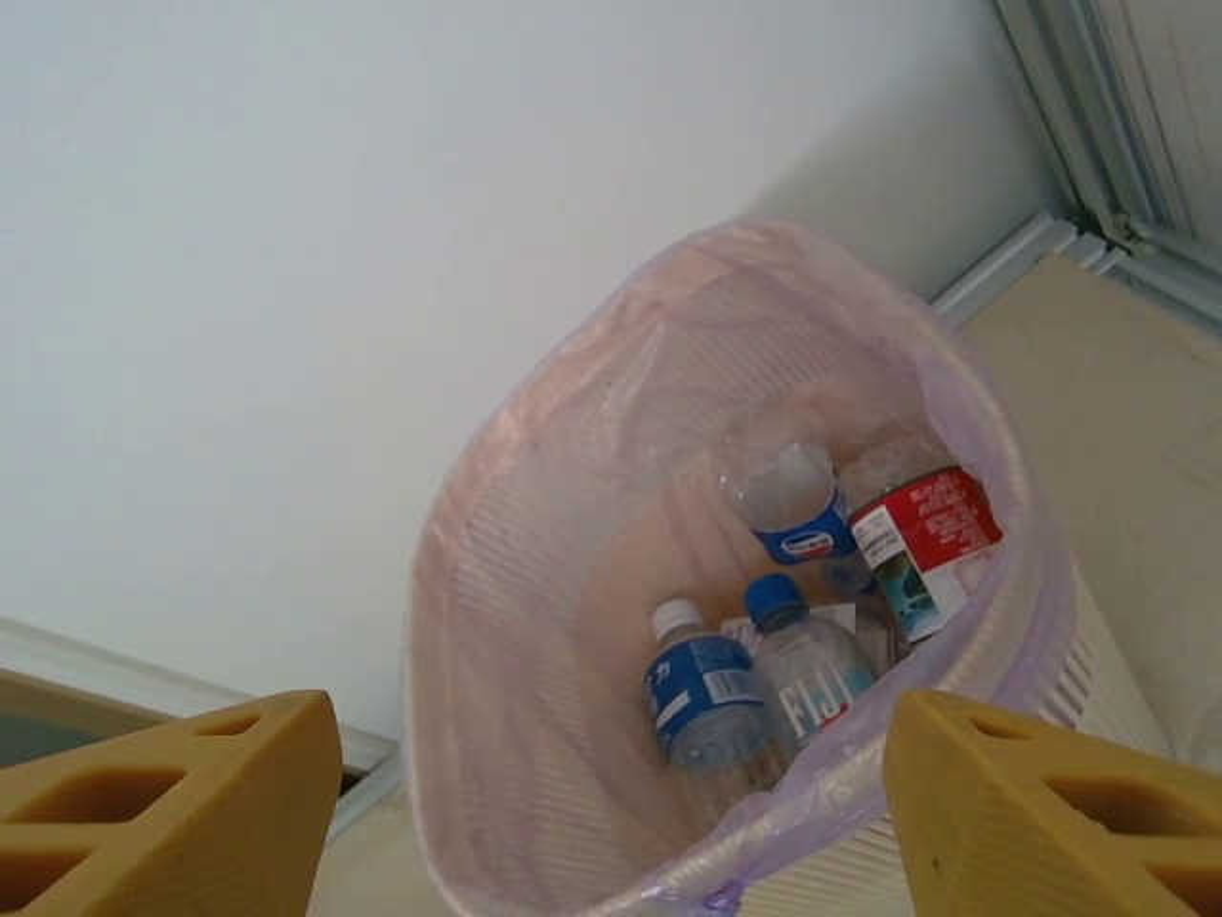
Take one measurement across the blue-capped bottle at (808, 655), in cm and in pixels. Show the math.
True span ~ 5.1 cm
Edges: (757, 674), (854, 639)
Span in pixels = sqrt((854 - 757)**2 + (674 - 639)**2) = 103 px
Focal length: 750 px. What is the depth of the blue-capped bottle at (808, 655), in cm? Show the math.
Depth = focal length * true span / span in pixels = 750 * 5.1 / 103 = 37.1 cm
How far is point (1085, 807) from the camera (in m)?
0.071
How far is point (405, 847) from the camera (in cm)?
73.2
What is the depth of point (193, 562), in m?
0.683
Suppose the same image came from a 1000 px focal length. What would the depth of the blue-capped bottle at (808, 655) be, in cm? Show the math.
Depth = focal length * true span / span in pixels = 1000 * 5.1 / 103 = 49.5 cm
